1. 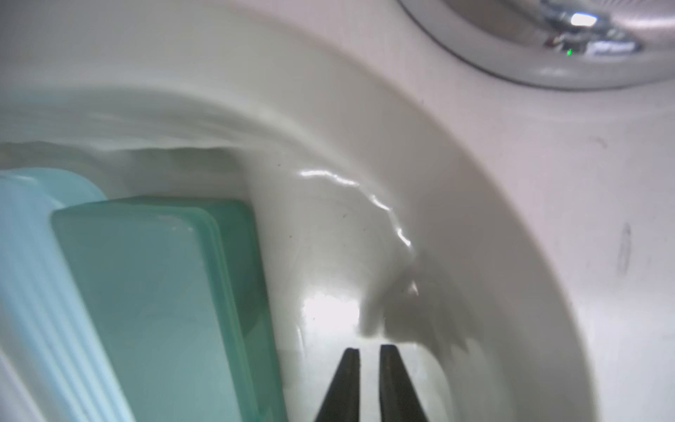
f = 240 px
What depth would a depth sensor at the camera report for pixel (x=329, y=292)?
4.4 inches
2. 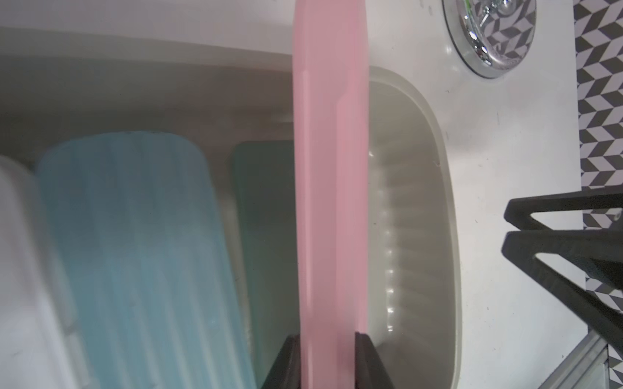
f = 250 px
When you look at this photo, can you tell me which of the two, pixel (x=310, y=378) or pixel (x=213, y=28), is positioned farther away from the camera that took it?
pixel (x=213, y=28)
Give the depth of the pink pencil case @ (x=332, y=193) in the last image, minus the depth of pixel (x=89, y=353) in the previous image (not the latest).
-2.0 inches
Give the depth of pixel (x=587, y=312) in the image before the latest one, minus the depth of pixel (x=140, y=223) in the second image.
-1.4 inches
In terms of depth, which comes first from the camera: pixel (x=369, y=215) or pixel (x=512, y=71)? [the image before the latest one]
pixel (x=512, y=71)
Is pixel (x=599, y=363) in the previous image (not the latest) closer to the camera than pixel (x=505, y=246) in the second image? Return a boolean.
true
